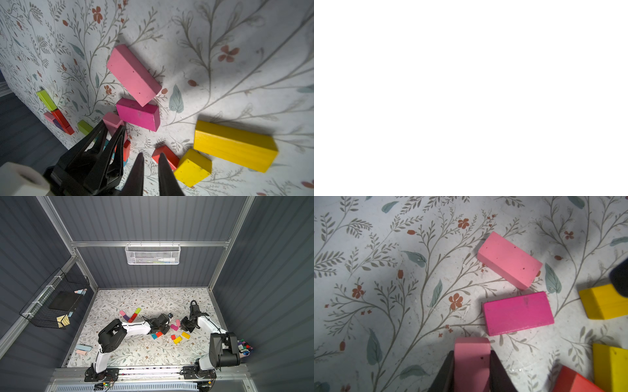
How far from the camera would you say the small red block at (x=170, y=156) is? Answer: 165 mm
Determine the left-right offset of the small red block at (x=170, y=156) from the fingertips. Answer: 27 mm to the right
